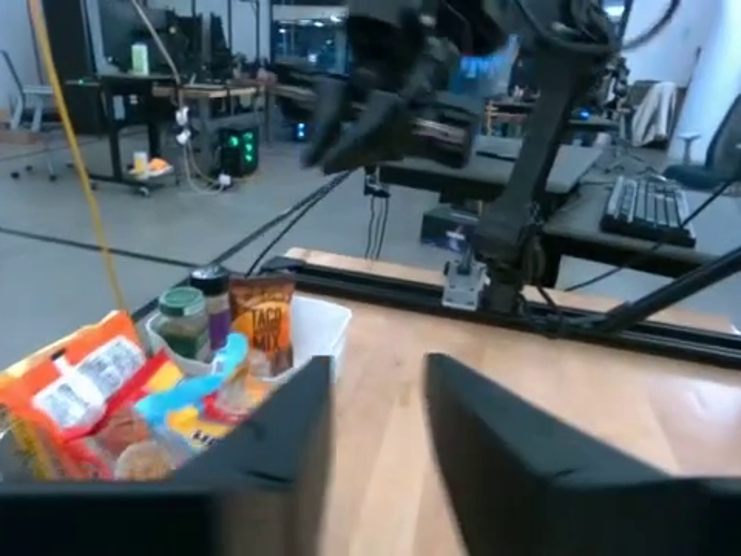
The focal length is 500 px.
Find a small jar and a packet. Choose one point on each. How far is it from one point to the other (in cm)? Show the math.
Small jar: at (178, 326), depth ~ 49.8 cm
Packet: at (260, 294), depth ~ 53.4 cm
Offset across the image ~ 8.3 cm
Depth offset = 53.4 - 49.8 = 3.6 cm
Total distance = sqrt(offset across the image**2 + depth offset**2) = sqrt(8.3**2 + 3.6**2) = 9.0 cm
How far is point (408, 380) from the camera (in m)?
0.587
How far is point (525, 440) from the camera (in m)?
0.067
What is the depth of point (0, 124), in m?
4.675
